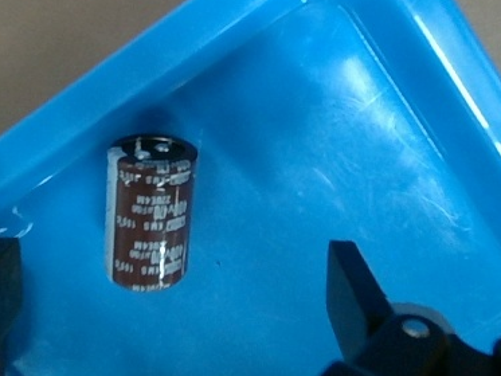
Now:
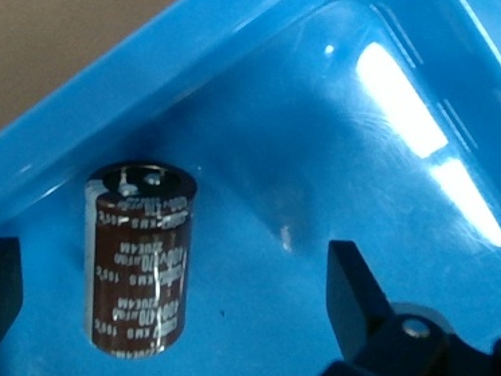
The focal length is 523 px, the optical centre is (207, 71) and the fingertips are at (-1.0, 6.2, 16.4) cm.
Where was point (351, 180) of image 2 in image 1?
[325, 150]
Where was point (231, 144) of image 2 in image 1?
[226, 119]
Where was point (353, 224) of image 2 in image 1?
[327, 187]
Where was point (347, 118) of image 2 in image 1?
[321, 98]
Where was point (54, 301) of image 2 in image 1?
[78, 251]
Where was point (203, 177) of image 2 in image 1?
[203, 146]
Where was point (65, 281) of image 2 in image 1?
[88, 231]
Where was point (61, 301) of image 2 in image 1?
[83, 251]
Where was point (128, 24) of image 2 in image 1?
[142, 21]
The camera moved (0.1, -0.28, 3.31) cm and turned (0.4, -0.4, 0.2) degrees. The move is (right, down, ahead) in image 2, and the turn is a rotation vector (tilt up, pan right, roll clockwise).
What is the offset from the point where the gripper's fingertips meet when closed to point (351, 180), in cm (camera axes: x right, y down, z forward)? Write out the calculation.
In image 1: (325, 150)
Lens distortion: small
Without the rotation = (325, 150) rotated by (-0.4, 0.4, -0.2) degrees = (329, 153)
Shift in y = 153 - 180 = -27 px
Pixels from centre = 153 - 71 = 82 px
Depth = (focal length * move down - pixels from centre * move ahead) / shift = (523 * (-0.28) - 82 * 3.31) / (-27) = (-146.44 - 271.42) / (-27) = -417.86 / (-27) = 15.5 cm
Right of the camera = (x - centre x) * depth / focal length = (351 - 207) * 15.5 / 523 = 4.3 cm
Down from the camera = (y - centre y) * depth / focal length = (180 - 71) * 15.5 / 523 = 3.2 cm
From the fingertips = (right, down, depth) - fingertips = (4.3, 3.2, 15.5) - (-1.0, 6.2, 16.4) = (5.3, -3.0, -0.9) cm
Would the fingertips close on that exact spot? no
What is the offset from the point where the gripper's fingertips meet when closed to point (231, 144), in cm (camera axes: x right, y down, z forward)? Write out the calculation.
In image 1: (226, 119)
Lens distortion: small
Without the rotation = (226, 119) rotated by (-0.4, 0.4, -0.2) degrees = (230, 123)
Shift in y = 123 - 144 = -21 px
Pixels from centre = 123 - 71 = 52 px
Depth = (focal length * move down - pixels from centre * move ahead) / shift = (523 * (-0.28) - 52 * 3.31) / (-21) = (-146.44 - 172.12) / (-21) = -318.56 / (-21) = 15.2 cm
Right of the camera = (x - centre x) * depth / focal length = (231 - 207) * 15.2 / 523 = 0.7 cm
Down from the camera = (y - centre y) * depth / focal length = (144 - 71) * 15.2 / 523 = 2.1 cm
From the fingertips = (right, down, depth) - fingertips = (0.7, 2.1, 15.2) - (-1.0, 6.2, 16.4) = (1.7, -4.1, -1.2) cm
Would the fingertips close on that exact spot? no
